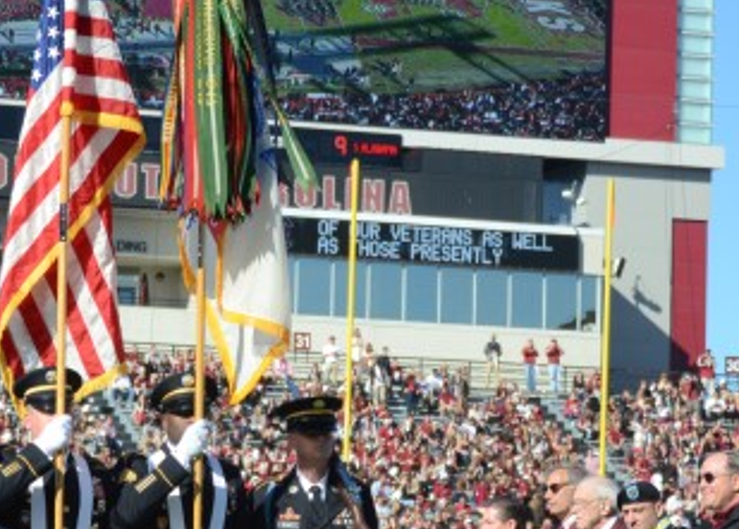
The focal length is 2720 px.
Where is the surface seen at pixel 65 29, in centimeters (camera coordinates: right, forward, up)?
(-157, 1413, 121)

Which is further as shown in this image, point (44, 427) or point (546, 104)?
point (546, 104)

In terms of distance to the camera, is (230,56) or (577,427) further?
(577,427)

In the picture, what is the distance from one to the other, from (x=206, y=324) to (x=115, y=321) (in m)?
1.03

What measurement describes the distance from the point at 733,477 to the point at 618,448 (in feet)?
147

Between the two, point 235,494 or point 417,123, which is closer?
point 235,494

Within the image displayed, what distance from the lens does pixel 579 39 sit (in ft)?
250

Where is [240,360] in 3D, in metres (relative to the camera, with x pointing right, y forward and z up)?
(-0.70, 14.66, -0.52)

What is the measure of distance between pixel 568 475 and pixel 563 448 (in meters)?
40.9

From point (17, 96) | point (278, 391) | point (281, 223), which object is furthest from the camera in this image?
point (17, 96)

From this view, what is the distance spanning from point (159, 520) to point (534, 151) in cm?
6307

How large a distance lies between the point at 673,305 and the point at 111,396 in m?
26.9

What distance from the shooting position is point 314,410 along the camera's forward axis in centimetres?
1326

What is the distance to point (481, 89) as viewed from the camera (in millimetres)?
75228

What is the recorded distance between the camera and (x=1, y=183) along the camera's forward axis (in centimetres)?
6984

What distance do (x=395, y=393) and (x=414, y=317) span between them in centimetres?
1036

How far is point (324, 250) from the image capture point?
228 feet

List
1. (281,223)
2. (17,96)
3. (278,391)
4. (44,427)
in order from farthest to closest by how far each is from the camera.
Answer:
1. (17,96)
2. (278,391)
3. (281,223)
4. (44,427)

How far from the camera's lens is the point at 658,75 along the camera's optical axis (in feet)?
258

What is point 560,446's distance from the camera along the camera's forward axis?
2238 inches

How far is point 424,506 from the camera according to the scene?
51.0 metres

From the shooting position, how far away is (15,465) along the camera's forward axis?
40.0ft

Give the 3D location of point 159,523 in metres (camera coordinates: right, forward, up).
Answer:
(-0.99, 12.76, -1.22)
